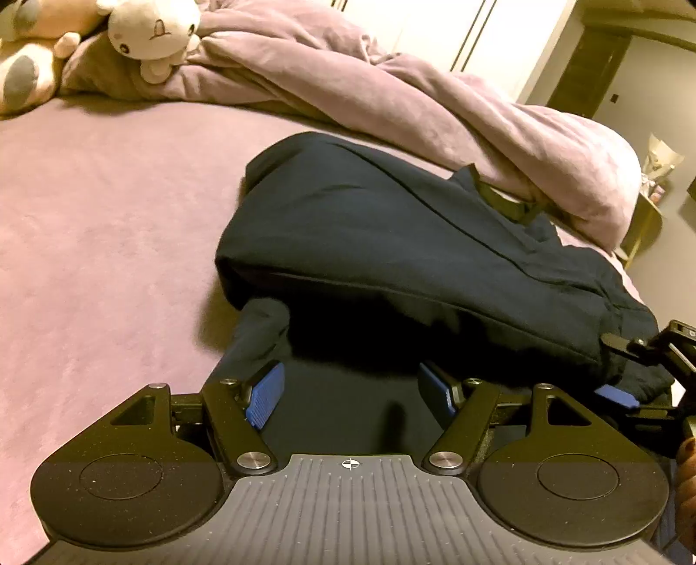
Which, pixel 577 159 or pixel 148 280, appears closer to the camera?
pixel 148 280

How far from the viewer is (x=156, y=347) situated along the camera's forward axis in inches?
6.52

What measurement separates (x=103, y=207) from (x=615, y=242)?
2.852 ft

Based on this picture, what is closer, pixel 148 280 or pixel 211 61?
pixel 148 280

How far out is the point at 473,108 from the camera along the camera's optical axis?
1.562 ft

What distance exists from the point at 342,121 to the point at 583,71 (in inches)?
136.50

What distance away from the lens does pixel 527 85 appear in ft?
4.88

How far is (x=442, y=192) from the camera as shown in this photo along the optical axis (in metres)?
0.25

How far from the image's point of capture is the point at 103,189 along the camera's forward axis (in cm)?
24.1

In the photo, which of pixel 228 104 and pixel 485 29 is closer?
pixel 228 104

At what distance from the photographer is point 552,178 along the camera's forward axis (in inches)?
19.64

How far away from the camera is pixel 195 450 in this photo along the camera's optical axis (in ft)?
0.20

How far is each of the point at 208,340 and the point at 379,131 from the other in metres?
0.45

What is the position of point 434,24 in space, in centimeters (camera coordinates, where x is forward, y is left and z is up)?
(134.6, -48.7, 149.6)

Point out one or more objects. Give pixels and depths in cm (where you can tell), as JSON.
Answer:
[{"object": "bedside table", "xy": [648, 217]}, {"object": "dark navy garment", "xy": [391, 243]}, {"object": "rumpled purple duvet", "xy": [391, 87], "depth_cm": 46.2}]

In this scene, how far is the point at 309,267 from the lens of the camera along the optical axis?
0.15 meters

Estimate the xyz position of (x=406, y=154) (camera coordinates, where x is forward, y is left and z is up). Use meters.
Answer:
(0.507, -0.097, 0.223)

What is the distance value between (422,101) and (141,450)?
0.57 m
